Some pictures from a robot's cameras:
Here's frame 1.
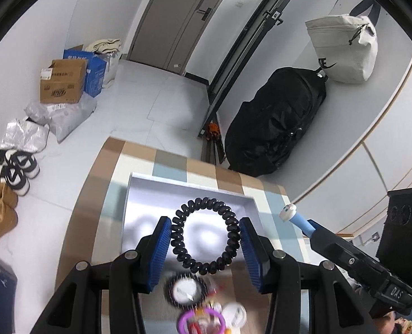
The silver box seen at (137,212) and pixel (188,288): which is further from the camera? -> The silver box seen at (137,212)
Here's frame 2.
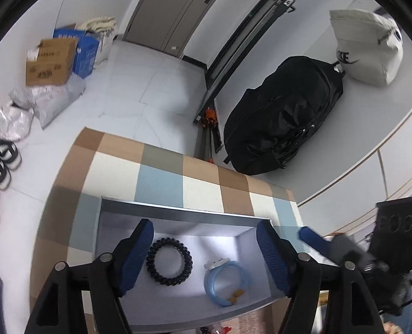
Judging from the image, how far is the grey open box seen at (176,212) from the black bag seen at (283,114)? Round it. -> 40 centimetres
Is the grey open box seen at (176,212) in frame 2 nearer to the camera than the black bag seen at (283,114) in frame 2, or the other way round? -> The grey open box
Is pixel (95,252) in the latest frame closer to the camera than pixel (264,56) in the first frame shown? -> Yes
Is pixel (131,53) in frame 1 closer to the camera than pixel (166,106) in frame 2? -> No
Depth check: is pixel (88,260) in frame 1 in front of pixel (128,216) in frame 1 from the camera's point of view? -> Yes
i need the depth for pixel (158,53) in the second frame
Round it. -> 178 centimetres
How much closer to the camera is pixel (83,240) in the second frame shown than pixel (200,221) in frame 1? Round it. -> 13 centimetres
